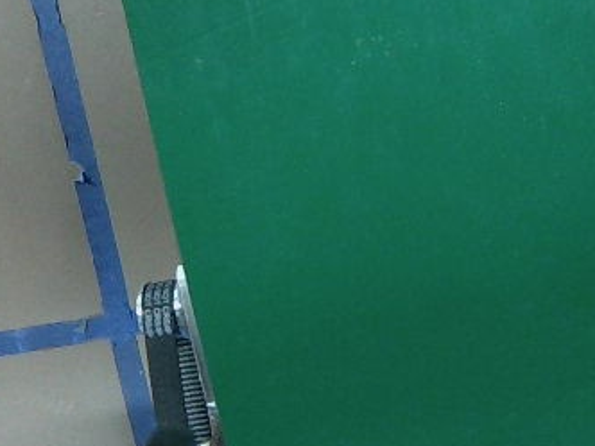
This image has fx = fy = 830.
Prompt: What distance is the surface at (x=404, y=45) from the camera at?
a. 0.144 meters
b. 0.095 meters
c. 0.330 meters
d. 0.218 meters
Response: d

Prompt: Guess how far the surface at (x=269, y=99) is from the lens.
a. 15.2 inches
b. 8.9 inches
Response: b

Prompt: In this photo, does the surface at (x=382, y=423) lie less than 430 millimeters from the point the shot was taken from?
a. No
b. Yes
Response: b

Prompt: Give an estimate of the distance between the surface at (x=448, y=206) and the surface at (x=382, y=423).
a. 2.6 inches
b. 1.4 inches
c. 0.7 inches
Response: a

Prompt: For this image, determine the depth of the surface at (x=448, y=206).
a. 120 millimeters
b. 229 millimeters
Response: b

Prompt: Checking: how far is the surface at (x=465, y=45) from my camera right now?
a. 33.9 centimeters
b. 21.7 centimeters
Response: b

